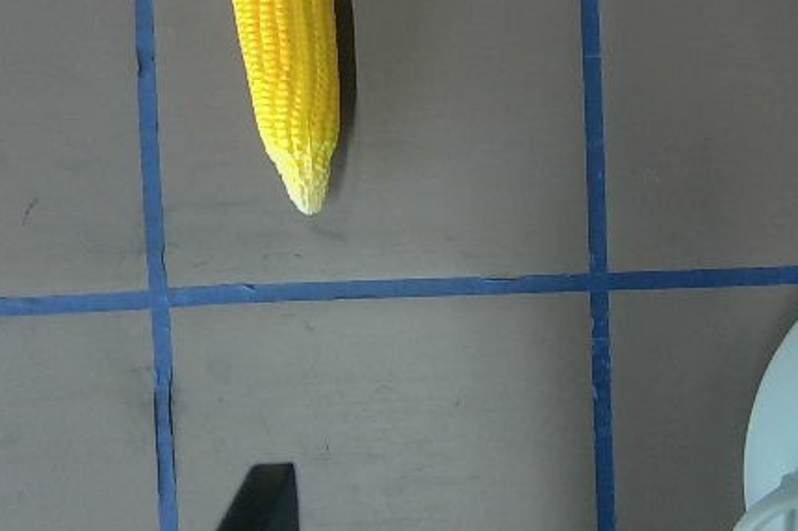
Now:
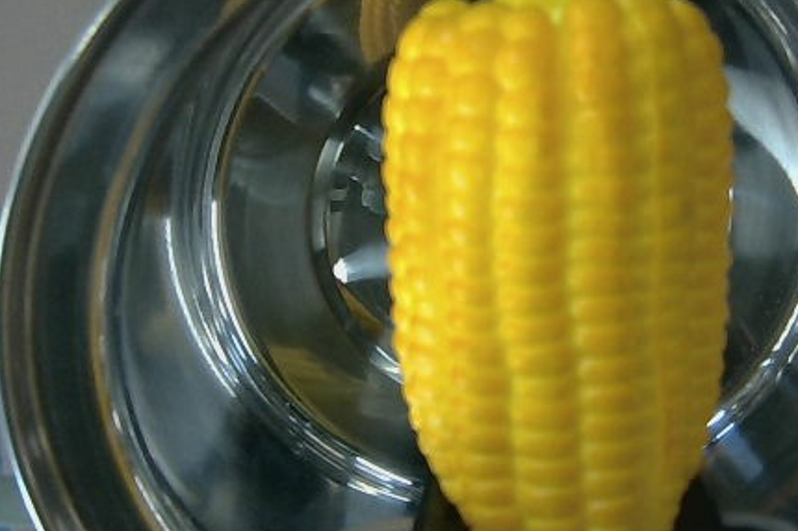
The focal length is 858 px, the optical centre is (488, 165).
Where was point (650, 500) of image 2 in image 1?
moved
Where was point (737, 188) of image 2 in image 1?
out of view
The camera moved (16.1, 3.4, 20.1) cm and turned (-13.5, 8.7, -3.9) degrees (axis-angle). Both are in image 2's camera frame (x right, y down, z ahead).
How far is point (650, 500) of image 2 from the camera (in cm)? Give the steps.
Same point in image 1: it moved, so can't triangulate
Depth by eye ≈ 12.4 cm
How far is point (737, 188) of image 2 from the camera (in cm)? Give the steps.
Same point in image 1: out of view, so can't triangulate
Depth by eye ≈ 28.5 cm
